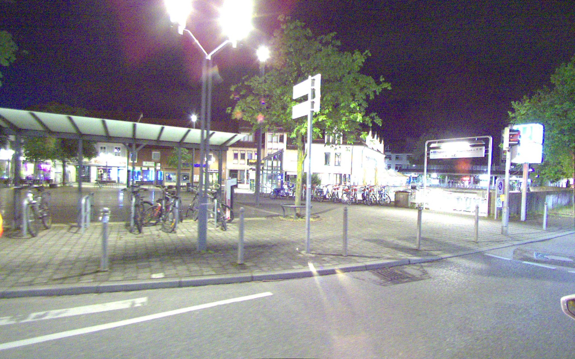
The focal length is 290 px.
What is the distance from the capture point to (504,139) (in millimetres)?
8575

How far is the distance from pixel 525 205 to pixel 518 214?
3.39 metres

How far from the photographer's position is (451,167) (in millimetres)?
72405

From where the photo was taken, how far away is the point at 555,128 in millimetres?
14642

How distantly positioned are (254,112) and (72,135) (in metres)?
4.92

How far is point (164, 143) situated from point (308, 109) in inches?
192

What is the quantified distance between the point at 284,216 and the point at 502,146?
7.02 m

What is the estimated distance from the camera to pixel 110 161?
149ft

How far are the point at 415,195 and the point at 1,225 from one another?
16.3m

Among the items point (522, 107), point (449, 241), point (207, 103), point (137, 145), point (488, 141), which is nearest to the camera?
point (207, 103)

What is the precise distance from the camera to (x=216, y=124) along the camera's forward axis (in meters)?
50.0

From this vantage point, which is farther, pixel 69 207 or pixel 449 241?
pixel 69 207

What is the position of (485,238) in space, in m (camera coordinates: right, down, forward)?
(5.17, 1.45, 7.80)

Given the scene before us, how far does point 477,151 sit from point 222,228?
1188 cm

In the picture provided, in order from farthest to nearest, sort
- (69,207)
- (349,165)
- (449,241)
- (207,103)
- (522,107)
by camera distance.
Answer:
(349,165) > (522,107) > (69,207) > (449,241) > (207,103)

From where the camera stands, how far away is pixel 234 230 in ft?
25.1

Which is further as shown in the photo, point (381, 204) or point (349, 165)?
point (349, 165)

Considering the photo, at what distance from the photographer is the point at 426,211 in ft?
44.2

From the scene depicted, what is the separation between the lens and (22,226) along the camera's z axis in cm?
617

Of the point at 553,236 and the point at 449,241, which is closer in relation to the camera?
the point at 449,241

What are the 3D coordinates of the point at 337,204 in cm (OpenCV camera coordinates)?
(262, 121, 1632)

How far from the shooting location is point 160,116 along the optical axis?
49975 millimetres

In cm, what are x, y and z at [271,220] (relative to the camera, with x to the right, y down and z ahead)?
(-58, 121, 940)
